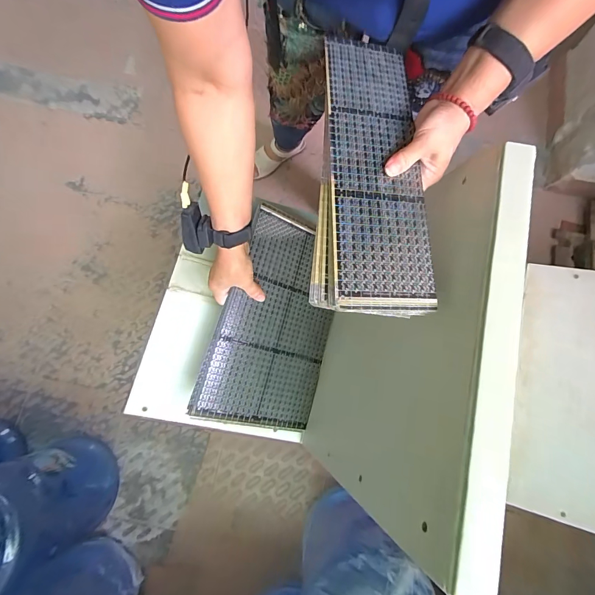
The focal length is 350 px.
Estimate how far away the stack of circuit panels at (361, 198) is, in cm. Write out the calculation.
Endpoints: (390, 50), (372, 313)
Actual span ≈ 29.5 cm
Span in pixels = sqrt((390 - 372)^2 + (313 - 50)^2) = 264 px
Distance = focal length * actual span / span in pixels = 350 * 29.5 / 264 = 39.1 cm
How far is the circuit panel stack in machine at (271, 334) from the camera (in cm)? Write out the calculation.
Endpoints: (311, 224), (243, 424)
Actual span ≈ 36.4 cm
Span in pixels = sqrt((311 - 243)^2 + (424 - 224)^2) = 211 px
Distance = focal length * actual span / span in pixels = 350 * 36.4 / 211 = 60.4 cm
